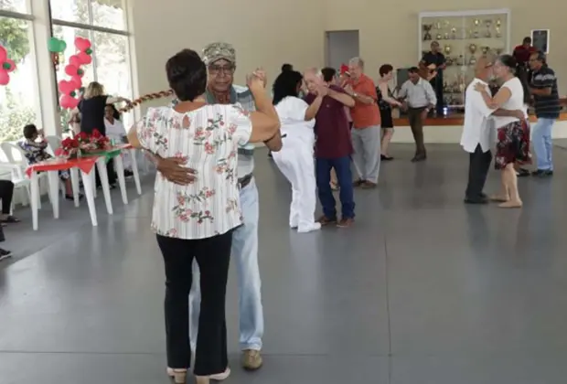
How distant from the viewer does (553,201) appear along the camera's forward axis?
6664mm

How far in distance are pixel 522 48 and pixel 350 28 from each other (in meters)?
5.24

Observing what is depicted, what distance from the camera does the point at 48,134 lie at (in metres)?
8.63

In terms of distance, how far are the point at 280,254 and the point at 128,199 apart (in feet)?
11.2

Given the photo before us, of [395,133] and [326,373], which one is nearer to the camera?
[326,373]

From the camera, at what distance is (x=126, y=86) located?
1092 cm

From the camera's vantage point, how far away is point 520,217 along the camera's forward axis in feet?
19.7

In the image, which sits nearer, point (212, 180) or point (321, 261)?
point (212, 180)

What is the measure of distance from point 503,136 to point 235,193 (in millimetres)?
4419

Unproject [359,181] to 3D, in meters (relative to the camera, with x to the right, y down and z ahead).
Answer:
(0.96, -0.13, 8.04)

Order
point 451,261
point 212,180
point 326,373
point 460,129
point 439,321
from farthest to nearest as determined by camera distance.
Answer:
point 460,129
point 451,261
point 439,321
point 326,373
point 212,180

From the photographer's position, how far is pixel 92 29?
991 cm

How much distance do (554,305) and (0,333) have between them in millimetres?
3181

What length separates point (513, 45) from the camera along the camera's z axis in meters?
14.8

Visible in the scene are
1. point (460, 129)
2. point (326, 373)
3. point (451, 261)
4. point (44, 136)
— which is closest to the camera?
point (326, 373)

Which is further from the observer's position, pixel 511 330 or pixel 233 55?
pixel 511 330

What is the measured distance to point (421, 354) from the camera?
10.3ft

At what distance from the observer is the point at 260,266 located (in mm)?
4715

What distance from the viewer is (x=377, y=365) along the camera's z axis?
3043 mm

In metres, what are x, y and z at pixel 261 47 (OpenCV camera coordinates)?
(-0.46, -2.96, 13.12)

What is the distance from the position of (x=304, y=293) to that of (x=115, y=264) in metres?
1.65

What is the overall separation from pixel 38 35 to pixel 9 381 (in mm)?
6425

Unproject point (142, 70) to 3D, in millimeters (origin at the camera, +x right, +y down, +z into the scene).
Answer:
(-2357, -2022, 10719)
